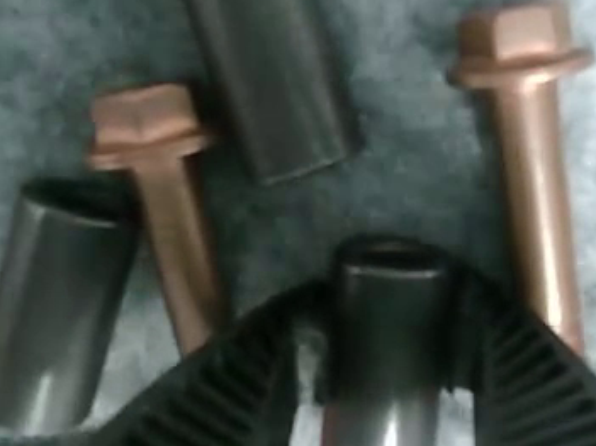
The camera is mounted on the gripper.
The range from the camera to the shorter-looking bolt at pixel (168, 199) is 11.0 cm.
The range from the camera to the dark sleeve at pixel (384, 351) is 10.7 cm.
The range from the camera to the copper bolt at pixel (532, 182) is 10.3 cm.
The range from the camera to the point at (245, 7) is 9.9 cm.
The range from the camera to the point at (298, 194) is 11.9 cm.
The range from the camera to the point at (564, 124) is 11.0 cm.
